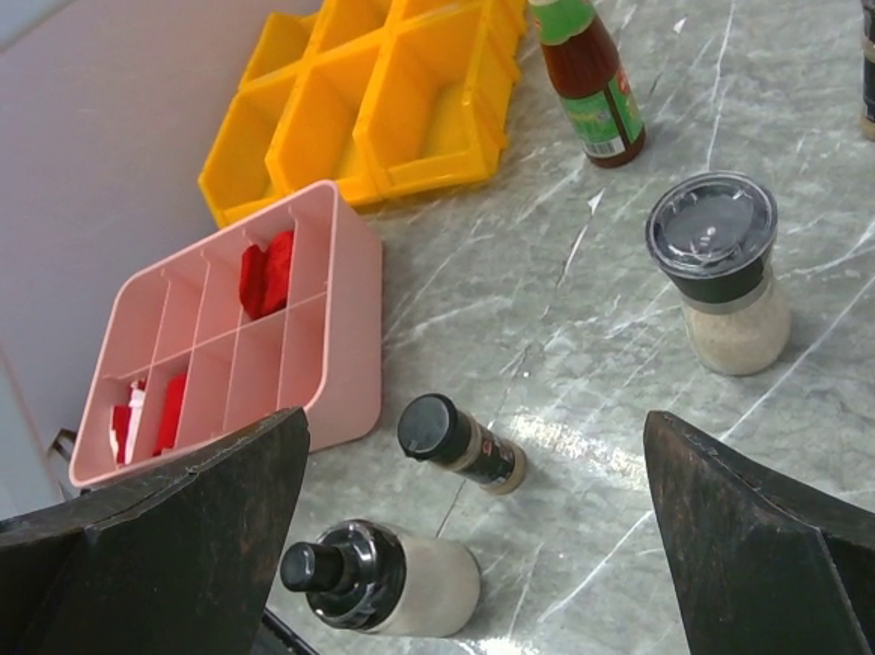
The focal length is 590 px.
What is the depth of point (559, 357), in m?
0.451
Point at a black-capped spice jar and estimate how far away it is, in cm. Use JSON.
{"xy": [440, 434], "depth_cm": 34.2}
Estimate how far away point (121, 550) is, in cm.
7.7
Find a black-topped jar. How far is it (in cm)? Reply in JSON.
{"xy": [711, 228], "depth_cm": 28.7}
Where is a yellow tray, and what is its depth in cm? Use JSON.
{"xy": [380, 92], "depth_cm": 57.5}
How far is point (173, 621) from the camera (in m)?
0.090
